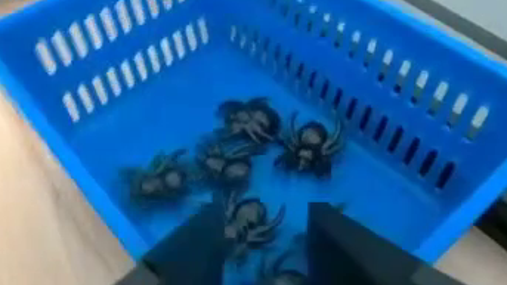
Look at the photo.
The gripper's remaining advance to be level with the black spider near column 247, row 223 is 5 cm.
The gripper's remaining advance to be level with the blue bin near column 274, row 152 is 8 cm.
For alignment with the blue bin near column 274, row 152, the direction of travel is right.
